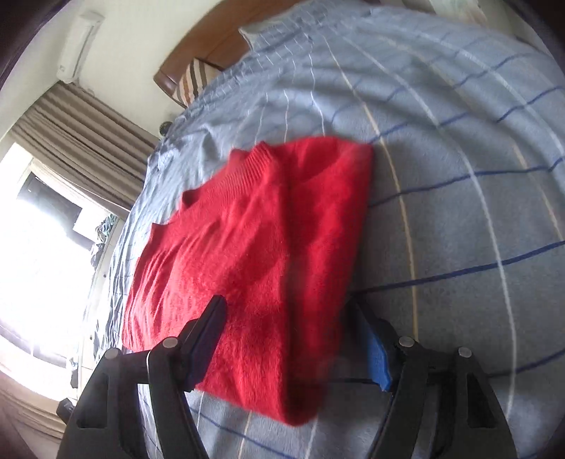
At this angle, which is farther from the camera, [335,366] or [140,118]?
[140,118]

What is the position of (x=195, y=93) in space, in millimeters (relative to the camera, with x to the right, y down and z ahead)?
(-657, -1098, 1226)

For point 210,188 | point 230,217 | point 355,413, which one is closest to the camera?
point 355,413

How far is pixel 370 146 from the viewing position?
0.127 m

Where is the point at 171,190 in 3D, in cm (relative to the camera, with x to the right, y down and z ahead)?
(-28.2, -12.9, 47.5)

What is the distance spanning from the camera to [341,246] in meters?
0.106

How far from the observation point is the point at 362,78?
171 millimetres

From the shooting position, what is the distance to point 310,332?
3.59 inches

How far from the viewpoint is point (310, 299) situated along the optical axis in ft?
0.325

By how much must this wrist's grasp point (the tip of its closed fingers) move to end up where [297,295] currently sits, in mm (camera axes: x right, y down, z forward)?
(5, -11, -24)

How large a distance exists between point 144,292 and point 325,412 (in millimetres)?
267

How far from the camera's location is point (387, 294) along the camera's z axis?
0.093m

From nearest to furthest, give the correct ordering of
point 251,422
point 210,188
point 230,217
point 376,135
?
point 251,422 < point 376,135 < point 230,217 < point 210,188

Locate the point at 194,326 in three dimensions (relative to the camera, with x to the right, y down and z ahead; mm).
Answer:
(-39, 36, 85)

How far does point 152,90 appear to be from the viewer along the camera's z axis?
1345mm

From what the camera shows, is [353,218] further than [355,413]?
Yes

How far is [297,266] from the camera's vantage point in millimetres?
115

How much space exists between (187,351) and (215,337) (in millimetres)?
26

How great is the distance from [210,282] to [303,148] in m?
0.130

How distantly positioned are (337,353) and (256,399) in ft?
0.159

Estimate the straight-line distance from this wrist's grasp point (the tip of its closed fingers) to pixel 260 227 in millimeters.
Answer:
54

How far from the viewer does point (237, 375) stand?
0.103 metres

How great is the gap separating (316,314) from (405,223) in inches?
2.56

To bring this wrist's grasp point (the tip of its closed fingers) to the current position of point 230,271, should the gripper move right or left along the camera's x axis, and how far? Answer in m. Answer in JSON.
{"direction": "left", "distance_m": 0.037}

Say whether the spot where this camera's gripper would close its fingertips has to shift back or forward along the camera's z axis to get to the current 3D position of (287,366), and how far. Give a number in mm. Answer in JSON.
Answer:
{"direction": "back", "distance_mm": 38}

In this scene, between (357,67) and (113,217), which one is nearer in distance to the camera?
(357,67)

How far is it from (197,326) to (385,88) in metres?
0.222
